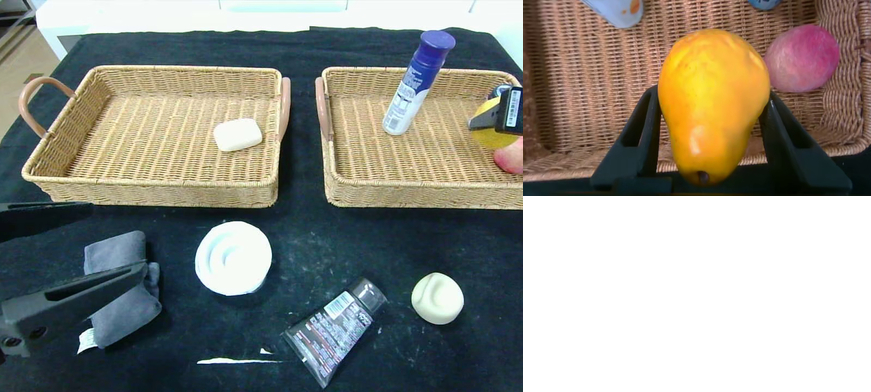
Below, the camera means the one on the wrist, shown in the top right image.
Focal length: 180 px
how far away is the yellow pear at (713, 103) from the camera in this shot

Close to 8.5 centimeters.

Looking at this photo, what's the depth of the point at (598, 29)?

The camera is 23.2 centimeters from the point at (598, 29).

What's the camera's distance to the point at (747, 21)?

22.5 centimeters or so.

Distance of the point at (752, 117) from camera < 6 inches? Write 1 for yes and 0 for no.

1

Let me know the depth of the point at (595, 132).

Its depth is about 24.2 centimeters.

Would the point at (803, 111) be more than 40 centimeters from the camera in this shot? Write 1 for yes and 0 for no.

0

